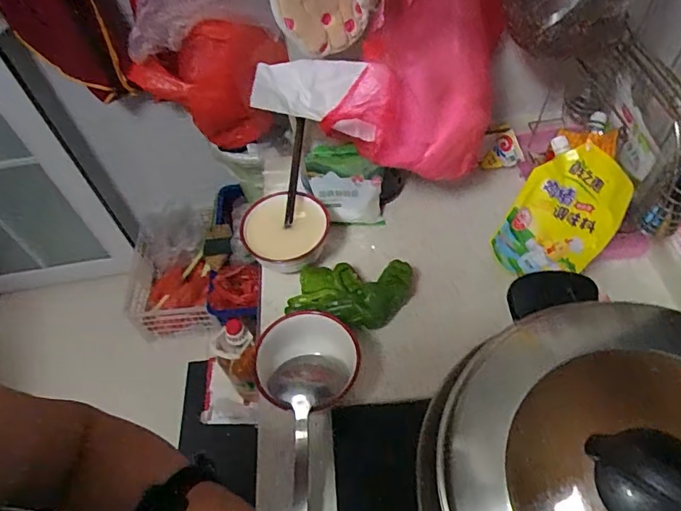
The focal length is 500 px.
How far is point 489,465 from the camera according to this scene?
0.46m

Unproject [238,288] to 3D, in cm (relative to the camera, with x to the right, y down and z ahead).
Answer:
(-28.0, 9.1, 137.5)

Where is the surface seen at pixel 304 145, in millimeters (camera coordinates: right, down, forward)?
(-53, -164, 745)

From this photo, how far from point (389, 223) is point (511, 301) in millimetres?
361

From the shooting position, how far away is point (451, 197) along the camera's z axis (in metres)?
0.85

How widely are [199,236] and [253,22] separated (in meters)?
0.76

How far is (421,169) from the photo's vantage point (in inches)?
26.19

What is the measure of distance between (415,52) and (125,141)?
107.5 centimetres

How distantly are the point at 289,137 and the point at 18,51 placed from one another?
69.5 centimetres

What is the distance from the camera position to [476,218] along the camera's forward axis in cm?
79.9

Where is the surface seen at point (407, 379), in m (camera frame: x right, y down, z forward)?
(0.088, 0.163, 0.651)

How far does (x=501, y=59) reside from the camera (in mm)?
702

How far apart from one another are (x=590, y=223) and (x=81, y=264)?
159.9cm

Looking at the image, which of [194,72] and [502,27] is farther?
[194,72]

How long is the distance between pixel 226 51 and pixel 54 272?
1.10 metres

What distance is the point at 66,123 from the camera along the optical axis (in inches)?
53.45

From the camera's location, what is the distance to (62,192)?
1.49 meters

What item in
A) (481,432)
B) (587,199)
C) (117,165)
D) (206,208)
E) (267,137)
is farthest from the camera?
(206,208)

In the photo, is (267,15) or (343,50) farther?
(267,15)

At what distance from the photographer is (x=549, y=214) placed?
26.96 inches

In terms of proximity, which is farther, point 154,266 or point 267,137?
point 154,266

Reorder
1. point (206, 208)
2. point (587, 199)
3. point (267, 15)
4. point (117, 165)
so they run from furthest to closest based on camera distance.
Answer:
point (206, 208)
point (117, 165)
point (267, 15)
point (587, 199)

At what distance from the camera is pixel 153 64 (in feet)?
3.57
